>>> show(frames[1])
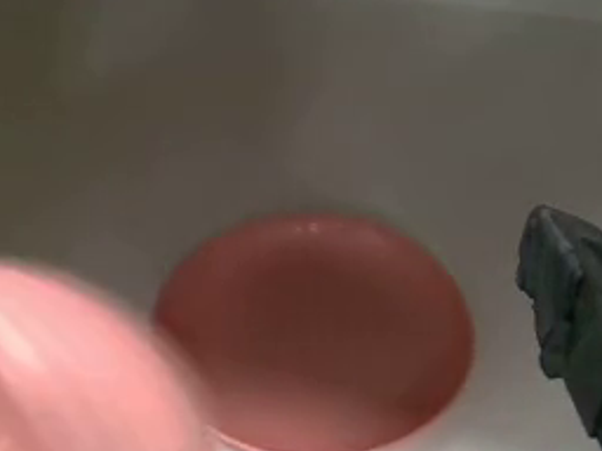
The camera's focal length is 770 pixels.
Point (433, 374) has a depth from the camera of 371 millimeters.
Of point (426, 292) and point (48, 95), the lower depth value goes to point (426, 292).
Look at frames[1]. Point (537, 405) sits 367 millimeters from the camera.
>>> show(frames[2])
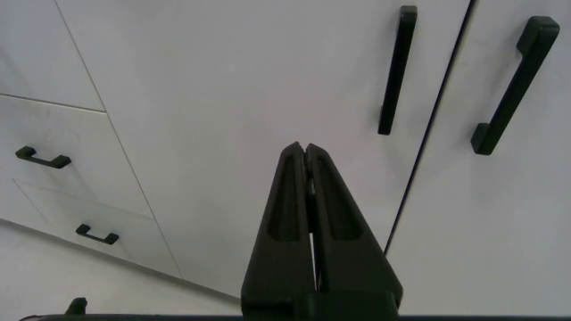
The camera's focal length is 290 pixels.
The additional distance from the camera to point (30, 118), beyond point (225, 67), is 135 millimeters.
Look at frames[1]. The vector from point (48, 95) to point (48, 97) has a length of 3 millimeters.
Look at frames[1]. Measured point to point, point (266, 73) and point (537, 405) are 286 millimeters apart.
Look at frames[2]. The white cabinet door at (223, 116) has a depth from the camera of 294 millimeters.
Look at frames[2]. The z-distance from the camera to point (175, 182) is 389 millimeters.
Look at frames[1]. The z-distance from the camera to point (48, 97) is 536 millimeters.
